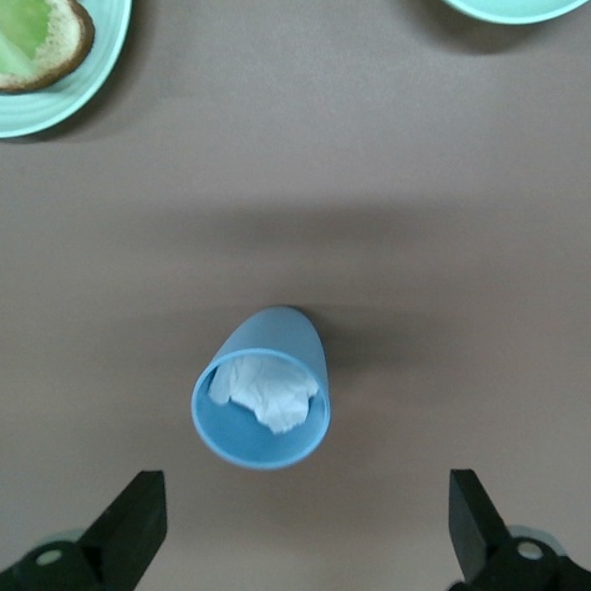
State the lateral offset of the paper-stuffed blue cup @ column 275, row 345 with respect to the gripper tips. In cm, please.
2.6 left
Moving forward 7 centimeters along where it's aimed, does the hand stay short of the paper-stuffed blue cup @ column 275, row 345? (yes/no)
yes
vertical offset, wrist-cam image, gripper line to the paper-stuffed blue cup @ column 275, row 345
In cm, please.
2.5 up
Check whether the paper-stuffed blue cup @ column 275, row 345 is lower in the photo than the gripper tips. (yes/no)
no
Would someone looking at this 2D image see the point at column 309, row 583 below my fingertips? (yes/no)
yes
